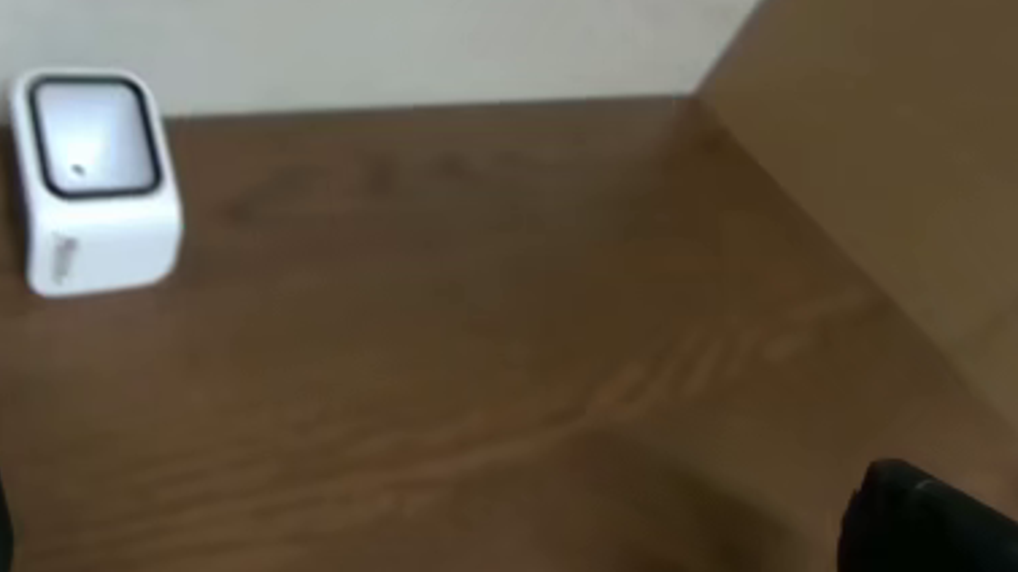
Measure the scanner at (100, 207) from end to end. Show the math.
Actual size ≈ 13.6 cm
Edges: (87, 71), (109, 291)
Apparent size = √((109 - 87)² + (291 - 71)²) = 221 px
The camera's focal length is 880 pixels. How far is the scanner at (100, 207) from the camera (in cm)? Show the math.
Distance from the camera = focal length · actual size / apparent size = 880 · 13.6 / 221 = 54.2 cm
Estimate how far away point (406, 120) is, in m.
0.818
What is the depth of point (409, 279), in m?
0.670
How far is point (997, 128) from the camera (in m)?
0.861
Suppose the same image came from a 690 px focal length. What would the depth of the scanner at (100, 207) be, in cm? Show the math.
Distance from the camera = focal length · actual size / apparent size = 690 · 13.6 / 221 = 42.5 cm
